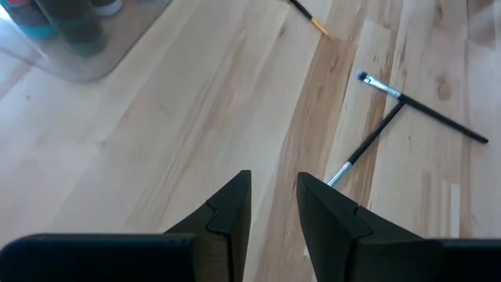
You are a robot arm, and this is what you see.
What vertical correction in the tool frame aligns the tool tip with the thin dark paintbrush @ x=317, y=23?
Up by 86 mm.
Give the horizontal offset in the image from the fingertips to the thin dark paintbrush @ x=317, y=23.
Right by 63 mm.
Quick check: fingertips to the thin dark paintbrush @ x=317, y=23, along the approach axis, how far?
~220 mm.
